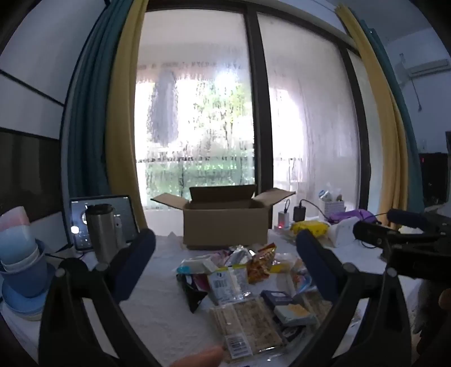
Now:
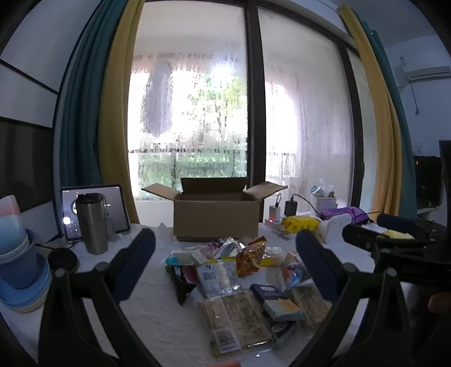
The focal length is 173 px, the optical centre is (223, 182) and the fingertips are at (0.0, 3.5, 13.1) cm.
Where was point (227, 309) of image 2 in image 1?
[239, 315]
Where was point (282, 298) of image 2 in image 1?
[292, 303]
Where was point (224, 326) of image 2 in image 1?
[235, 332]
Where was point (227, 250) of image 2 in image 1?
[237, 258]
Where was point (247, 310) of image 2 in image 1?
[258, 316]
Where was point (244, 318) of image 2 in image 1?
[255, 324]
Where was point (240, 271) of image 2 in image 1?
[251, 278]
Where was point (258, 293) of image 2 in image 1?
[268, 299]
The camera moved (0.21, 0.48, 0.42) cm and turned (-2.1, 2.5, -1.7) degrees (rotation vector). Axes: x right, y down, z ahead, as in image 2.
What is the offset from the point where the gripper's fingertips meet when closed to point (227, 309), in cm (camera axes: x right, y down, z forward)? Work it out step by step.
Same point in image 1: (239, 315)
Lens distortion: too large to triangulate
Depth by eye ≈ 20.8 cm
Right of the camera ≈ 0.6 cm
Down from the camera ≈ 18.9 cm
From the fingertips = (right, down, depth) - fingertips = (0.6, 18.9, 20.8) - (0.0, 3.5, 13.1) = (0.6, 15.4, 7.7) cm
Would closing now pinch that exact spot? no
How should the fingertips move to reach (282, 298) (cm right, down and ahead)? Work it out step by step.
Same point in image 1: (292, 303)
Lens distortion: too large to triangulate
Depth by eye ≈ 23.7 cm
Right of the camera ≈ 10.0 cm
Down from the camera ≈ 19.8 cm
From the fingertips = (right, down, depth) - fingertips = (10.0, 19.8, 23.7) - (0.0, 3.5, 13.1) = (10.0, 16.3, 10.6) cm
Would closing now pinch that exact spot? no
